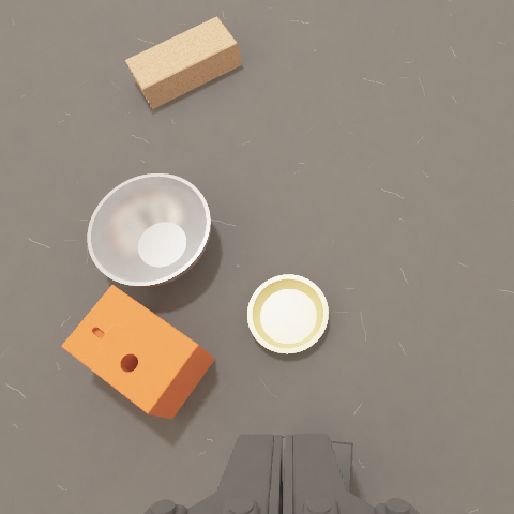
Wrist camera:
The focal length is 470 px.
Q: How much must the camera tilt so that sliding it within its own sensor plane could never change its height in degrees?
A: 24°
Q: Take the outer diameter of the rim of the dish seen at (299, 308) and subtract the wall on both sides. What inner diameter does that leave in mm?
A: 47 millimeters
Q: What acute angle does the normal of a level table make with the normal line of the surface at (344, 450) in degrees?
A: 1°
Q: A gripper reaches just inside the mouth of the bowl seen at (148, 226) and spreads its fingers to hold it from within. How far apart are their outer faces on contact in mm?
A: 78 millimeters
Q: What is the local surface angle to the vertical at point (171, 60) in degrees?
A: 90°
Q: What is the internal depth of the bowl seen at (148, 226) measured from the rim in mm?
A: 28 millimeters
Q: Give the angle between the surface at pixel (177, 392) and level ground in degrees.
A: 90°
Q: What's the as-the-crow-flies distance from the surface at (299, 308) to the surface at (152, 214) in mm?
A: 129 millimeters
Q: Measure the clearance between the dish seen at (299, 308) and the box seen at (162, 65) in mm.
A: 185 millimeters
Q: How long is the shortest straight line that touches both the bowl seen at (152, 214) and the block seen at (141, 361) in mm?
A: 5 millimeters
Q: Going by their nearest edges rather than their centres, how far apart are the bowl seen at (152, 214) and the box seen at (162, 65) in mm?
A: 85 millimeters
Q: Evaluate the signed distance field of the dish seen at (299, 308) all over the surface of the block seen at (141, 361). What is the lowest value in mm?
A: 29 millimeters
